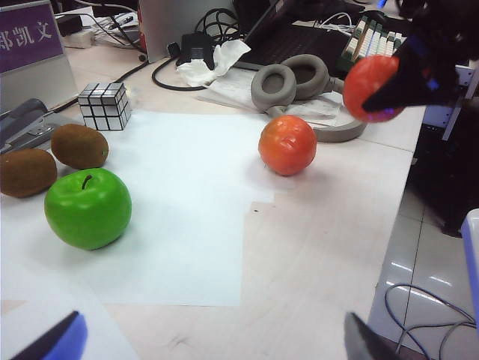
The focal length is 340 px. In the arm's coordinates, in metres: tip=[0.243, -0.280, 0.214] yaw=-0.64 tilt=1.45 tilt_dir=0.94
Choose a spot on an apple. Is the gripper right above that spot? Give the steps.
Apple: at (88, 202)
Where the gripper would land: below the image
Error right in the image ≈ -0.150 m
Error up in the image ≈ 0.194 m
Image right, in the arm's axes = (cos(yaw), sin(yaw)) = (cos(-0.64), sin(-0.64)) = (0.802, -0.597)
Image up, in the arm's axes = (-sin(yaw), cos(yaw)) = (0.597, 0.802)
Move = error right * image right + error up * image up = -0.150 * (0.802, -0.597) + 0.194 * (0.597, 0.802) = (-0.004, 0.245) m
New position = tip + move = (0.243, -0.280) + (-0.004, 0.245) = (0.239, -0.035) m
Length of the move = sqrt((-0.004)^2 + 0.245^2) = 0.245 m
Lined up (within 0.02 m)? 0.245 >= 0.02, so no
